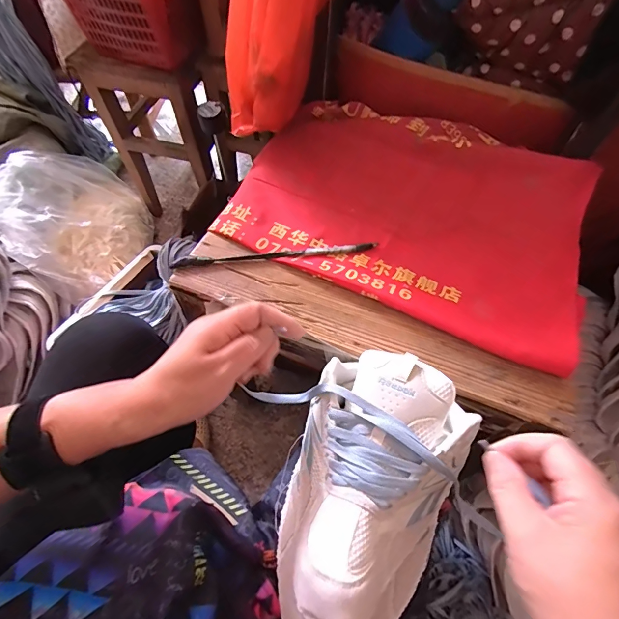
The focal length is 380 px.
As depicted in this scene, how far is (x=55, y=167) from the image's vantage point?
0.89m

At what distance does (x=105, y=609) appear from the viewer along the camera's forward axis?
0.28m

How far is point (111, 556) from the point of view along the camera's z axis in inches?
12.25

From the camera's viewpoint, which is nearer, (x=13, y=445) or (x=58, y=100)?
(x=13, y=445)

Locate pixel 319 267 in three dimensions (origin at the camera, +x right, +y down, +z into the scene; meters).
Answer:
(0.011, -0.047, 0.428)

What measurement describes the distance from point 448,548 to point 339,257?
1.796 ft

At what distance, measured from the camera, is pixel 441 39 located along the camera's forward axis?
481 mm

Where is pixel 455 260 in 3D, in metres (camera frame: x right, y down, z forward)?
(0.168, -0.057, 0.441)

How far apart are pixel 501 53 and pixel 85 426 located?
57.7 cm

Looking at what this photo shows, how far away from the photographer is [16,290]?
2.548 ft

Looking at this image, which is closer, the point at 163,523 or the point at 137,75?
the point at 163,523

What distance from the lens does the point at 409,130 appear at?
0.51 m

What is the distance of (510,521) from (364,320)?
0.713 feet

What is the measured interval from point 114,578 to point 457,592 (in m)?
0.54

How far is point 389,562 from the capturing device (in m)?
0.29

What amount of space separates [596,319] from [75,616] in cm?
73.4

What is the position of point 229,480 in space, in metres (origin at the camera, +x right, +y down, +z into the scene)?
(-0.082, 0.177, 0.395)

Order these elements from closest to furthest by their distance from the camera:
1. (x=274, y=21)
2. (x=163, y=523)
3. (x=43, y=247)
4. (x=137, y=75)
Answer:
(x=163, y=523) < (x=274, y=21) < (x=137, y=75) < (x=43, y=247)

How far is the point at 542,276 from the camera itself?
0.42m

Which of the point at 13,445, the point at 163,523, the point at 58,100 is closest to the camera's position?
the point at 13,445

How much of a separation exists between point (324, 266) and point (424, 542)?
0.28 meters

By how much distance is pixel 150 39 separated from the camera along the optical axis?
2.197 ft
